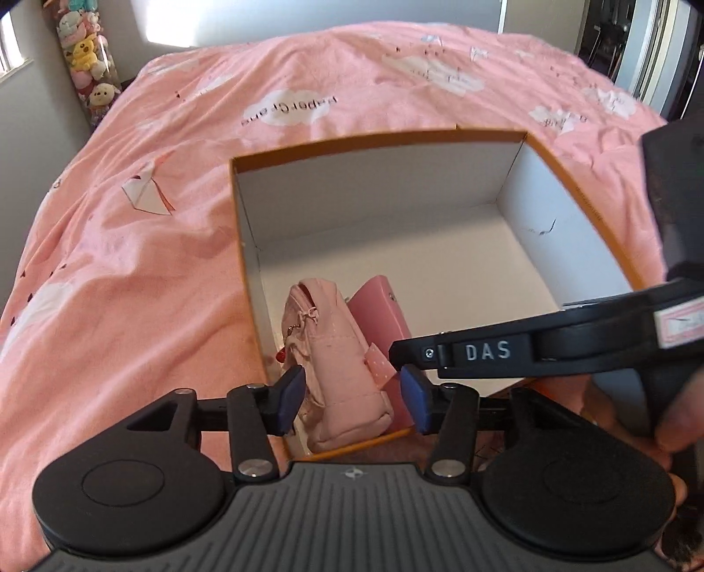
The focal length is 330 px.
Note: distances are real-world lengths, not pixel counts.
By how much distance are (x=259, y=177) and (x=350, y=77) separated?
0.421m

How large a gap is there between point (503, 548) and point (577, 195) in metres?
0.301

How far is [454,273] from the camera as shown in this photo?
317 mm

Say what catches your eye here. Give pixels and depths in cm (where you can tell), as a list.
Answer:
- pink case (380, 308)
- pink bedspread (132, 247): 24.6 cm
- pale pink fabric pouch (339, 356)
- orange box (346, 141): 23.7 cm

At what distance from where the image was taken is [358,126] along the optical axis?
45.1 centimetres

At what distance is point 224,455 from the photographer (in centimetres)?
16.6

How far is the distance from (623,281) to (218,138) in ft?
1.762

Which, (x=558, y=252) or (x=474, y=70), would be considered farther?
(x=474, y=70)

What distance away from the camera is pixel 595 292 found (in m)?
0.245

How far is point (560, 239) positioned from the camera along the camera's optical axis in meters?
0.278

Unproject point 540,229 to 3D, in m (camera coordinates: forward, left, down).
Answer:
(0.303, -0.199, -0.068)

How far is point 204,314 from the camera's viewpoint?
9.05 inches

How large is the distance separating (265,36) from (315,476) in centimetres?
204.9

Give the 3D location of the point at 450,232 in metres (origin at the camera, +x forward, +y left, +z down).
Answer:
(0.340, -0.106, -0.067)

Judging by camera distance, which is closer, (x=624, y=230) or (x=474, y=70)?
(x=624, y=230)

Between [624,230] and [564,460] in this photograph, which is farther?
[624,230]

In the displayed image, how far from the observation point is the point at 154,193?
31.6 centimetres

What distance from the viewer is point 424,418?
0.097m
